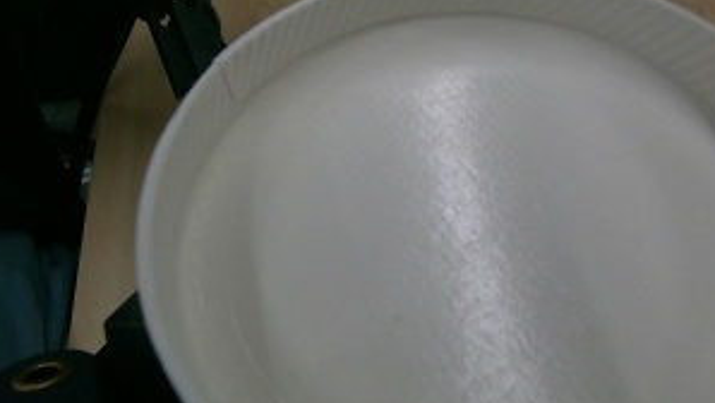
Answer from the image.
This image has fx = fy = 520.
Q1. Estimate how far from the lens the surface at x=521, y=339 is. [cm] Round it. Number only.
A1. 8

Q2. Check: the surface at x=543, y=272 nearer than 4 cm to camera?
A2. no

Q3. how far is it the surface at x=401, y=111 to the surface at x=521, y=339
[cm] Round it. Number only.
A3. 5

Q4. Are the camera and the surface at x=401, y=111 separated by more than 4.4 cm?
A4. yes

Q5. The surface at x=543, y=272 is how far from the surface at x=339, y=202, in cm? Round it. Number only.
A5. 4

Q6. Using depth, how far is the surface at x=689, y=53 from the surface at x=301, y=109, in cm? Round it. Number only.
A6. 8

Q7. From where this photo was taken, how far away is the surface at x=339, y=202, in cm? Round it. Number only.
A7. 9

